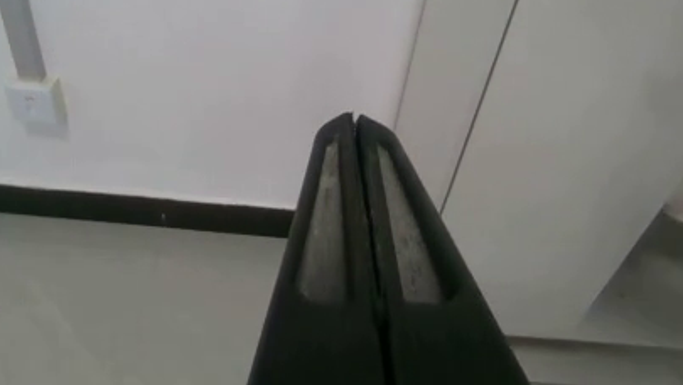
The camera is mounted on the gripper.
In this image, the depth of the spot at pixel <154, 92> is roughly 20.6 in.
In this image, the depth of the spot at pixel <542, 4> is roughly 11.3 in.
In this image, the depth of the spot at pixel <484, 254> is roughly 16.9 in.
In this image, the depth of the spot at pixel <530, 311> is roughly 19.3 in.
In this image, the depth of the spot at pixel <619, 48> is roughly 12.2 in.
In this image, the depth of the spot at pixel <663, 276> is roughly 23.3 in.
